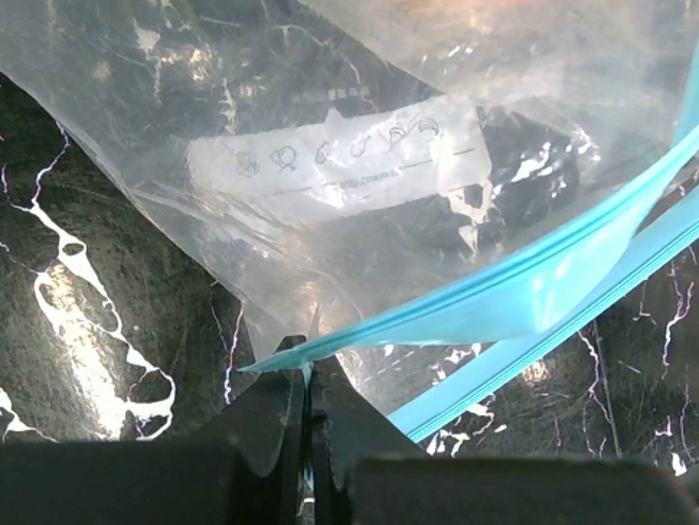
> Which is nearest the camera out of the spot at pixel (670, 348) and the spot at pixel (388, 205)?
spot at pixel (388, 205)
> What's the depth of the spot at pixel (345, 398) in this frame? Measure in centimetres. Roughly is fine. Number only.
10
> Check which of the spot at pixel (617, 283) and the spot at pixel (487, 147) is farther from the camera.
spot at pixel (487, 147)
